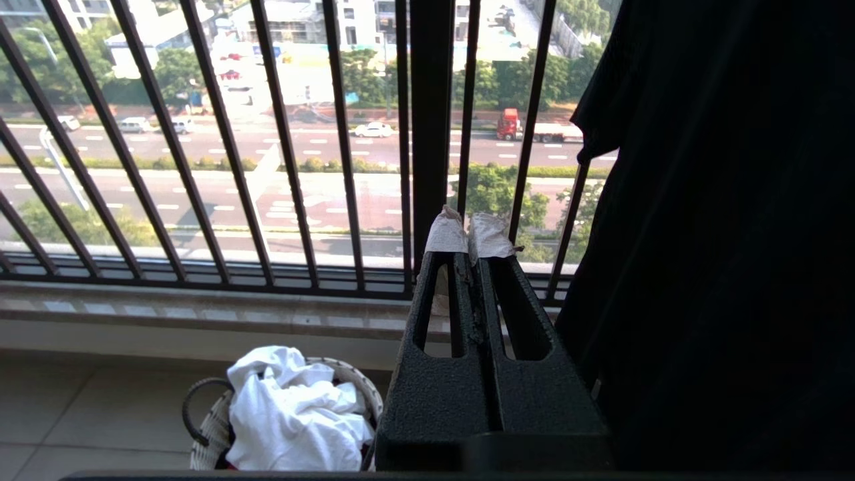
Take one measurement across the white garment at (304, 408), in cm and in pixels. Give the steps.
Physical size ~ 27.9 cm
Edges: (230, 407), (365, 409)
Size in pixels = sqrt((365 - 230)**2 + (409 - 407)**2) = 135 px
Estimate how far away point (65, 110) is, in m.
0.951
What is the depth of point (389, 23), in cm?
80.5
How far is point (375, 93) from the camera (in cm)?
89.8
